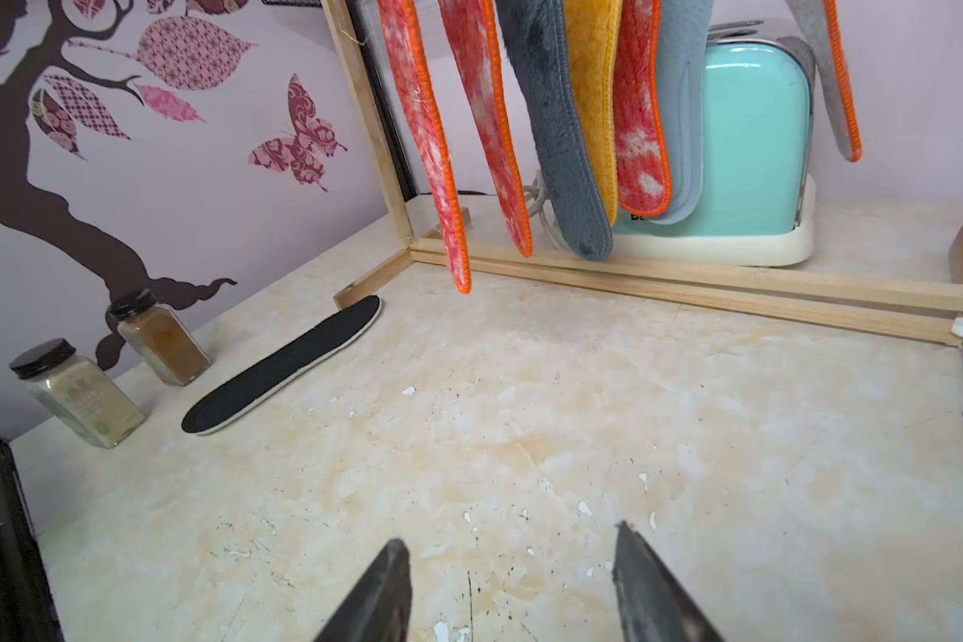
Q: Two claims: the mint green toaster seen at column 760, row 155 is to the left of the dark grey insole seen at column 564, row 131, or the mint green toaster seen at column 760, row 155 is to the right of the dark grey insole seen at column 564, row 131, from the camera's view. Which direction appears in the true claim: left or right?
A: right
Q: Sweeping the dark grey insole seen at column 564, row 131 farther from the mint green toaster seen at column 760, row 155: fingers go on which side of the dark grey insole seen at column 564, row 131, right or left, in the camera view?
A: right
